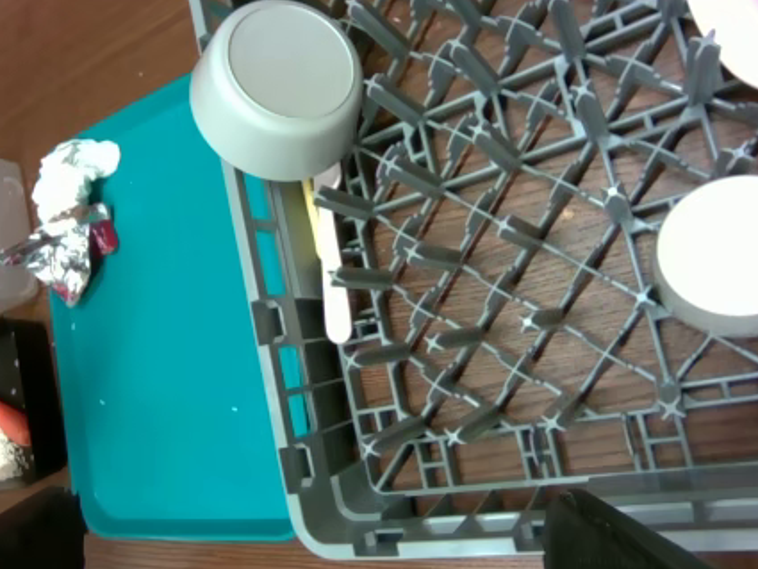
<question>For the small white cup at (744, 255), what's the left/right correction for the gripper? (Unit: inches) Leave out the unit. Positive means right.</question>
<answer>6.8</answer>
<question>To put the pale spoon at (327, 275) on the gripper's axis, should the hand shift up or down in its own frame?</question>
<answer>down</answer>
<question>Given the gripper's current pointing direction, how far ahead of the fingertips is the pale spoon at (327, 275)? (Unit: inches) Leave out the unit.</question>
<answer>12.3</answer>
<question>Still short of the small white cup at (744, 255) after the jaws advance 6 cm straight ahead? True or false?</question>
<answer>True.</answer>
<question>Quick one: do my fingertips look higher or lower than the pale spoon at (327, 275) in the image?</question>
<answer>Lower.</answer>
